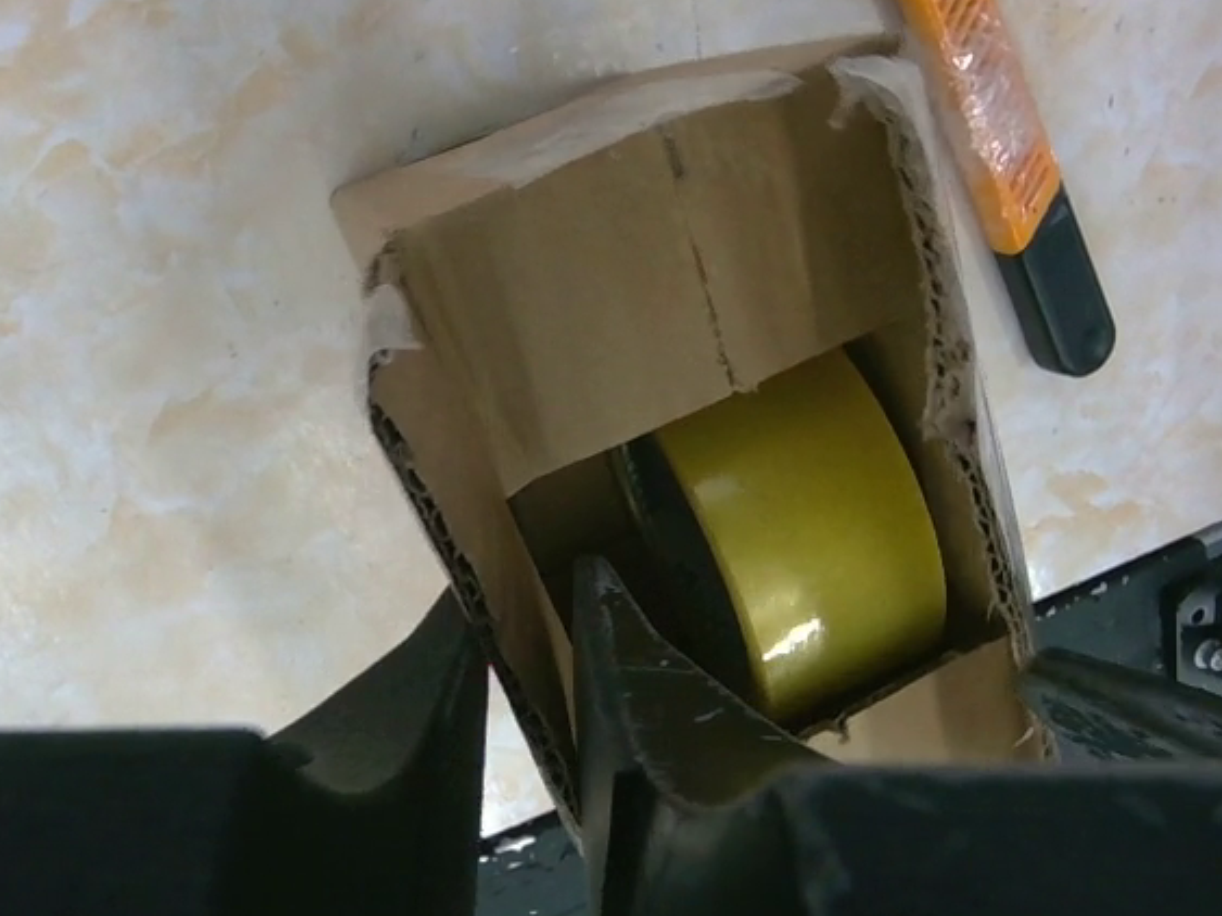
[request] The yellow tape roll — real length? Use a full sentence.
[reply] The physical length of the yellow tape roll comes to roughly 55 millimetres.
[request] would the yellow tape roll be more than 20 millimetres across
[reply] Yep.
[request] Straight-line distance, the yellow tape roll near column 786, row 459 to the box near column 684, row 235? Use a full sentence.
[reply] The direct distance between the yellow tape roll near column 786, row 459 and the box near column 684, row 235 works out to 42 millimetres.
